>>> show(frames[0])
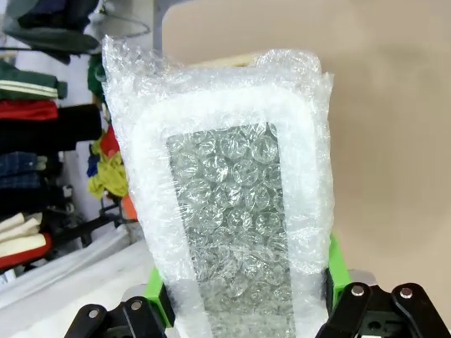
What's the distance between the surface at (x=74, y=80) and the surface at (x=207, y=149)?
2.28 m

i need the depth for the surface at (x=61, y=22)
1.54 m

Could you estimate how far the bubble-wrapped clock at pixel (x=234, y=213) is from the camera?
0.11 m

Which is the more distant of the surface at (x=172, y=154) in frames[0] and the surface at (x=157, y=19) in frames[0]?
the surface at (x=157, y=19) in frames[0]

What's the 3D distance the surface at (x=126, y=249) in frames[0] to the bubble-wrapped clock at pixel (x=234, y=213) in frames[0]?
1.93 m

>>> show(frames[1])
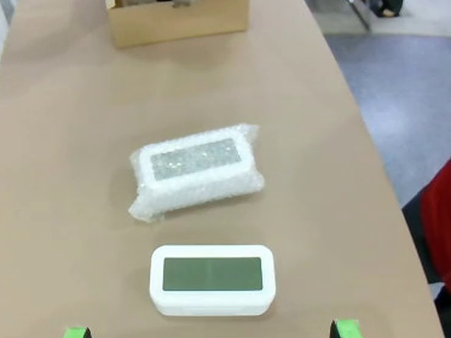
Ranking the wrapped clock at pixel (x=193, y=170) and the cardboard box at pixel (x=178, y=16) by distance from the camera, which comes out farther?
the cardboard box

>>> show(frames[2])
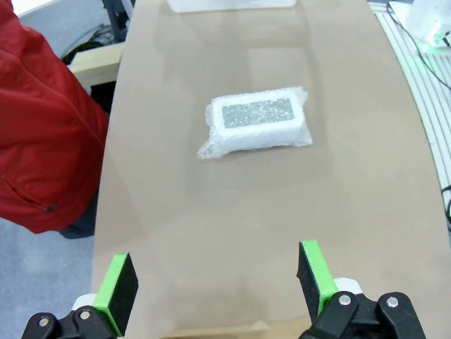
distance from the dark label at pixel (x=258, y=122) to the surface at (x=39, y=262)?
1.54 m

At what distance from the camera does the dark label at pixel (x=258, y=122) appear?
0.45 m

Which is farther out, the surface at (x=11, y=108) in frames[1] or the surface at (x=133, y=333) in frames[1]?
the surface at (x=11, y=108) in frames[1]

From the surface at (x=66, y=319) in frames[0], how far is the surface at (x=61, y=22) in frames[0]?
1.67 m

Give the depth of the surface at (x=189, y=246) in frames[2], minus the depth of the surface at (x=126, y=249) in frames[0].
-1.41 m

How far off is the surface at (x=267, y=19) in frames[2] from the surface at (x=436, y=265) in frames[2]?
0.59 m

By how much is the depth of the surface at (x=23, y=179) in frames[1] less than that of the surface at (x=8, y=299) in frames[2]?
0.71 m

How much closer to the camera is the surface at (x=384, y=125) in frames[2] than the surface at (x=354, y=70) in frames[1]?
1.60 m

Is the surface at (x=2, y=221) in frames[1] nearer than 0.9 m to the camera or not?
yes

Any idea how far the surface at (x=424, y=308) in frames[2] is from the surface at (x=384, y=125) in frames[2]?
0.33 m

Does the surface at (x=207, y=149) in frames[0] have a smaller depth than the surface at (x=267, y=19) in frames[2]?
yes

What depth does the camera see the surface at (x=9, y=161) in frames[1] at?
0.60 m

